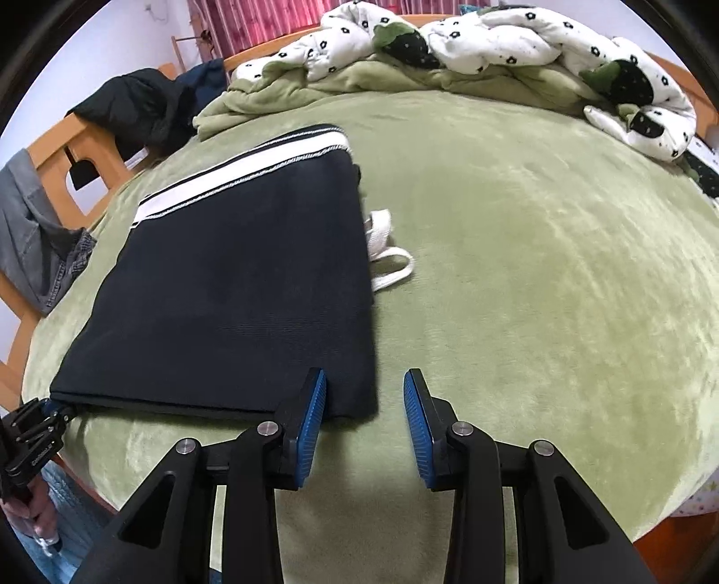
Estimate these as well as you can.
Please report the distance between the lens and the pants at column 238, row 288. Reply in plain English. The pants at column 238, row 288 appears at a camera distance of 157 mm.
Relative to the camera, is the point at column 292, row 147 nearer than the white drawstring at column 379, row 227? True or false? False.
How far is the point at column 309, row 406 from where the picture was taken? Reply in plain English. The point at column 309, row 406 sits 90 mm from the camera.
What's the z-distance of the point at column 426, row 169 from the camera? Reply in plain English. The estimated depth of the point at column 426, row 169 from the camera is 280 mm.
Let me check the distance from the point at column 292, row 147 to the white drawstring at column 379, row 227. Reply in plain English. Straight-line distance, the point at column 292, row 147 to the white drawstring at column 379, row 227: 123 mm.
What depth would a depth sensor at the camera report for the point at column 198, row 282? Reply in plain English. The point at column 198, row 282 lies at roughly 167 mm from the camera.
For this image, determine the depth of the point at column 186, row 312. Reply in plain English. The estimated depth of the point at column 186, row 312 from the camera is 154 mm.
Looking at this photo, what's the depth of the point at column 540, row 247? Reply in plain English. From the viewpoint of this photo, the point at column 540, row 247 is 190 mm away.
